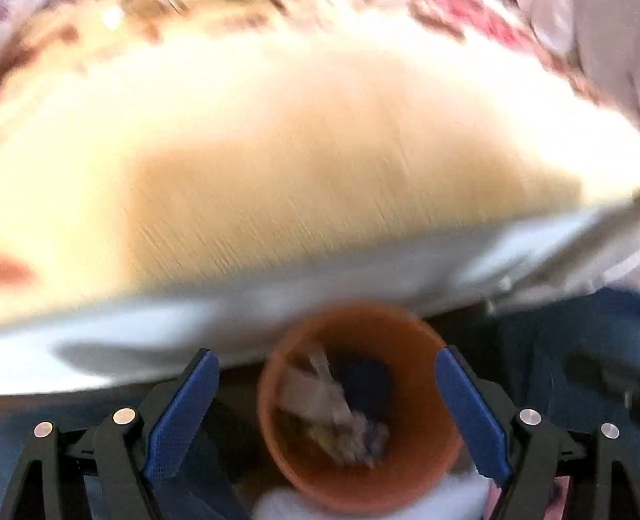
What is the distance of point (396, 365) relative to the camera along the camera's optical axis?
1.526 ft

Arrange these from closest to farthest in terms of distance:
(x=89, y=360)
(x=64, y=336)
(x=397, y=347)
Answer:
(x=64, y=336) → (x=89, y=360) → (x=397, y=347)

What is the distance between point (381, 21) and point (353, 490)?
549 mm

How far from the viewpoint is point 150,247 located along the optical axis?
12.4cm

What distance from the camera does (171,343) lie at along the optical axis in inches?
13.02

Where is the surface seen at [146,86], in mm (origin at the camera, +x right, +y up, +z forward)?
(-97, 97, 138)

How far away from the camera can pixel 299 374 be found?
432mm

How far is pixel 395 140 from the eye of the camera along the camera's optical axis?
14.5 centimetres

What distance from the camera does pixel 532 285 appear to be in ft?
1.94

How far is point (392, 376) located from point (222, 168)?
0.45 m

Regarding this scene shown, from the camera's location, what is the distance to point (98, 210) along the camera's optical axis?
11.2 cm

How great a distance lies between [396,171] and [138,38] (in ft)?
0.89

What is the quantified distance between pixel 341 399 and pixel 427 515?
22.2cm

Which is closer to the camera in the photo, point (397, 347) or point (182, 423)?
point (182, 423)

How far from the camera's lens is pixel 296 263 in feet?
0.51

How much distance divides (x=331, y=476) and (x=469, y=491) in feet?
0.62

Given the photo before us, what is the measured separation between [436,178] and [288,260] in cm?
8.6

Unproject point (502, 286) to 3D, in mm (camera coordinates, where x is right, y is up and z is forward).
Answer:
(390, -53, 599)

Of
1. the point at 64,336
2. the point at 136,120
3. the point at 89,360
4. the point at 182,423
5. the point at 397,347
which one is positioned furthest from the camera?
the point at 397,347

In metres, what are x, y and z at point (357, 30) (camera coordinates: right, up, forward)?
(0.037, 0.234, 0.261)

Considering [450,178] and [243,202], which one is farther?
[450,178]

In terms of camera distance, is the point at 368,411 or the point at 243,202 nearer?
the point at 243,202

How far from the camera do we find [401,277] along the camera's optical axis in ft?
1.11
